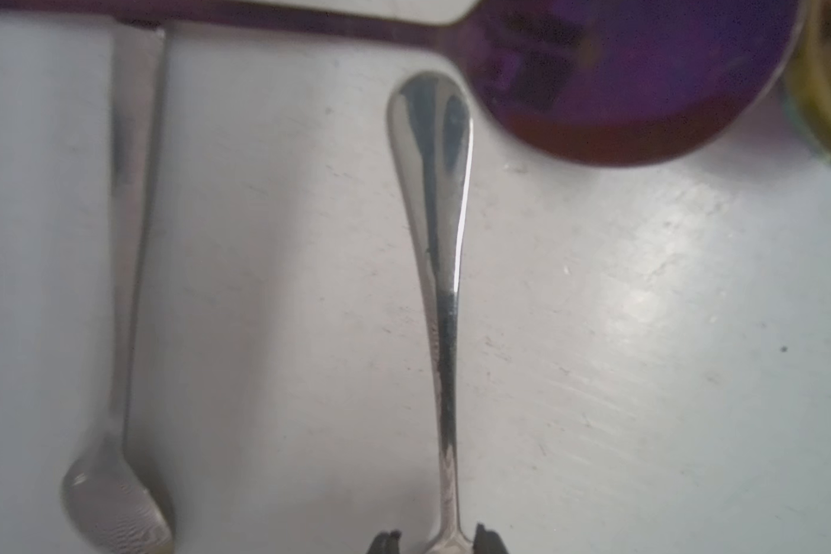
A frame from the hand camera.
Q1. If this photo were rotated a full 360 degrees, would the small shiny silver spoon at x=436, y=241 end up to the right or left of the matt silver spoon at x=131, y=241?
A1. right

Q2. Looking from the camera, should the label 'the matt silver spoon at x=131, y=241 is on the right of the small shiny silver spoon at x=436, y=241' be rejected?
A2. yes

